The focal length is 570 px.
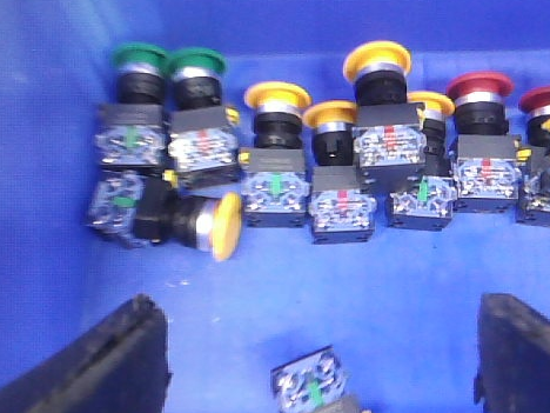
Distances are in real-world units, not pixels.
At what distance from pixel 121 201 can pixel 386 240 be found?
0.486 ft

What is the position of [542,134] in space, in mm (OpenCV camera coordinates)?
(152, -41, 320)

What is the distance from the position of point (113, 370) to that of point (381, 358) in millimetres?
243

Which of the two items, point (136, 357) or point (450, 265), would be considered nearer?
point (136, 357)

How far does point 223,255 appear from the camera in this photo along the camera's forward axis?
0.32 meters

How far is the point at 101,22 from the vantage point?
0.34m

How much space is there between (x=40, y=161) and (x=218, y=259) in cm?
10.2

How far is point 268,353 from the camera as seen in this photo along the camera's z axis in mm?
313

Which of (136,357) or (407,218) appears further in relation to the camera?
(407,218)

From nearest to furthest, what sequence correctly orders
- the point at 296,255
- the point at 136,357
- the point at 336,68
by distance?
the point at 136,357, the point at 296,255, the point at 336,68

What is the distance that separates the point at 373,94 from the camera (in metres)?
0.30

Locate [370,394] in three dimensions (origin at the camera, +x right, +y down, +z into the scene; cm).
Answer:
(5.0, 9.9, 30.1)

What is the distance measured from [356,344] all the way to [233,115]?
0.15 metres

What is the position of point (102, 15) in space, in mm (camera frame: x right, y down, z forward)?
(-96, -107, 333)

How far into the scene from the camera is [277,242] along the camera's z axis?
334 millimetres

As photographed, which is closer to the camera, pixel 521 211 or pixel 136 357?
pixel 136 357

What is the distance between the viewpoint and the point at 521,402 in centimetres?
9.3

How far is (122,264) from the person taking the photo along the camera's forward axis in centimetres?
33.3

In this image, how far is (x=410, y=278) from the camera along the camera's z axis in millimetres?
322

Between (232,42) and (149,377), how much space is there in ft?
0.96

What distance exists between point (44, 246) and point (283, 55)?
0.621 feet

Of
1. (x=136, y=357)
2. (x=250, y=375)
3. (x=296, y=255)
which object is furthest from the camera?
(x=296, y=255)

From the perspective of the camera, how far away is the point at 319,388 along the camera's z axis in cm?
28.3
